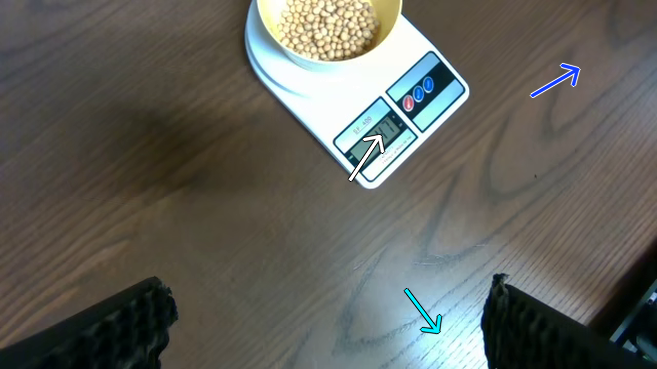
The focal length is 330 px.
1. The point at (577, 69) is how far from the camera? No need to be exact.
37 cm
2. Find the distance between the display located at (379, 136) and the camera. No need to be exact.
33 cm
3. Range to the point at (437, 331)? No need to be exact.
32 cm
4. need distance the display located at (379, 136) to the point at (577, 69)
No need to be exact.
25 cm
